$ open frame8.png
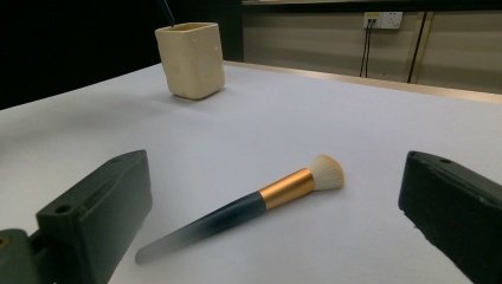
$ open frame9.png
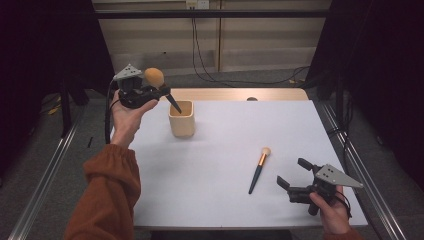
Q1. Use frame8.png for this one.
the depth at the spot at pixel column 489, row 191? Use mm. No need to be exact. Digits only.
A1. 61

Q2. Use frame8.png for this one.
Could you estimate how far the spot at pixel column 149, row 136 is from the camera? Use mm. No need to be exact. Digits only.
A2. 330

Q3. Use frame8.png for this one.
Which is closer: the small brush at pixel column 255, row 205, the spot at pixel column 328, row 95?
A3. small brush at pixel column 255, row 205

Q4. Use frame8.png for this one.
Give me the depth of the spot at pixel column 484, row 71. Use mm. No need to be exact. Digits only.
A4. 1172

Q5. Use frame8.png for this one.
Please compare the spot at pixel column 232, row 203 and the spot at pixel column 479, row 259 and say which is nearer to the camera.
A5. spot at pixel column 479, row 259

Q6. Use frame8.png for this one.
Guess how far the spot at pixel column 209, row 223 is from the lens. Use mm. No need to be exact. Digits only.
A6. 185

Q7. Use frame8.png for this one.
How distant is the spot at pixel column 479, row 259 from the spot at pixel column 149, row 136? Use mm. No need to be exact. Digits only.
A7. 327

